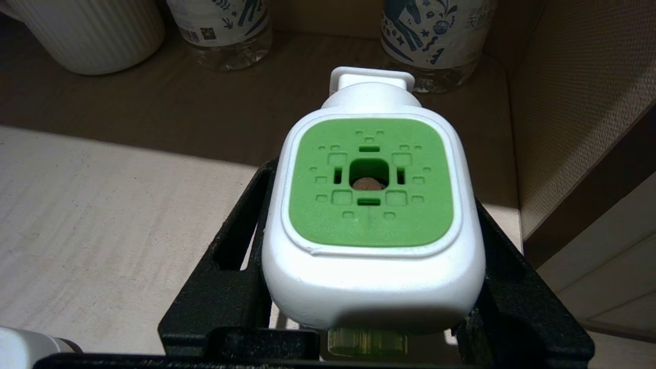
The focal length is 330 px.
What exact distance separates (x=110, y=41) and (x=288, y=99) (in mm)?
153

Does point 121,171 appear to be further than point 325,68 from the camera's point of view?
No

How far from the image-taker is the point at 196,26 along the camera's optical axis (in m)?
0.238

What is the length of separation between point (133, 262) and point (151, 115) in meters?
0.116

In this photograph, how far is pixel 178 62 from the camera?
10.69 inches

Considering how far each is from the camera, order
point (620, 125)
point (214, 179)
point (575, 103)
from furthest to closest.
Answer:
point (214, 179) > point (575, 103) > point (620, 125)

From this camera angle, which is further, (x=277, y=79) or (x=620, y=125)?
(x=277, y=79)

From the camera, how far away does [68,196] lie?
19.1 centimetres

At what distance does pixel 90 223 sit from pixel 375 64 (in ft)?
0.687

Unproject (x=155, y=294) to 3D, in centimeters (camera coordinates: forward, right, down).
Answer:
(14.9, -8.0, 4.9)

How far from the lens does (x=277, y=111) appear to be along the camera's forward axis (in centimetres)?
22.3

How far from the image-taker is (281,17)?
284mm

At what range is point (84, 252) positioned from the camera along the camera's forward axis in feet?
0.546

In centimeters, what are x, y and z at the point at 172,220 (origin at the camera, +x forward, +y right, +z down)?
(17.4, -8.3, 1.8)

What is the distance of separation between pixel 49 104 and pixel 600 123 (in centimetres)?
33.9

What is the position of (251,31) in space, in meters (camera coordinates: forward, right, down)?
(0.250, -0.060, -0.118)

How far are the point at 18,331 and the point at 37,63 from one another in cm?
26.4

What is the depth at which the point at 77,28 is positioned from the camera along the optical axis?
24.1 cm

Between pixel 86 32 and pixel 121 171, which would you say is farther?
pixel 86 32

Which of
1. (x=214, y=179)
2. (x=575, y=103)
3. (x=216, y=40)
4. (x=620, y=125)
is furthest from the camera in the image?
(x=216, y=40)

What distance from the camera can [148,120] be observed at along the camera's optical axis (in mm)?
228

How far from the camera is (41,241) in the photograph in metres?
0.172

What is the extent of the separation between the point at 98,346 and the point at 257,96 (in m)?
0.170
